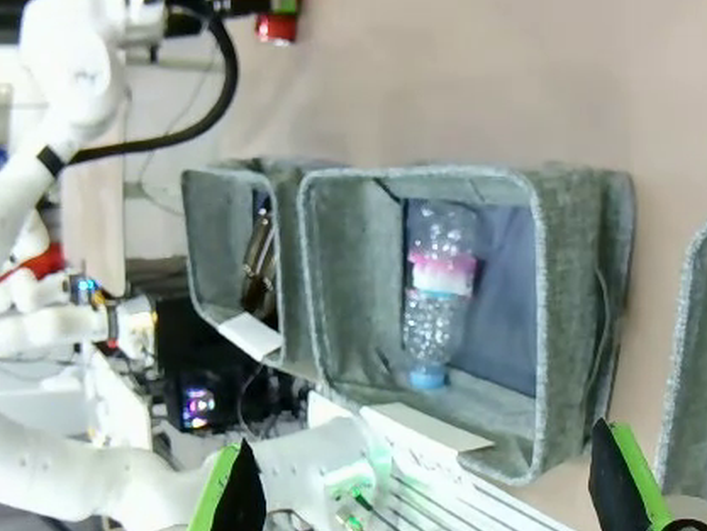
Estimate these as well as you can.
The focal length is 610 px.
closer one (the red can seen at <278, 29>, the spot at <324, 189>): The spot at <324, 189>.
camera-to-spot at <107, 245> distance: 1723 mm.
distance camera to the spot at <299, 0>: 789 mm.
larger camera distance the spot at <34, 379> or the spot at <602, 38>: The spot at <34, 379>.
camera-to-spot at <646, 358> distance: 408 mm.
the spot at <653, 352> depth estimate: 403 mm.
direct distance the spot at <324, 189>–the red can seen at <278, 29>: 322 mm.
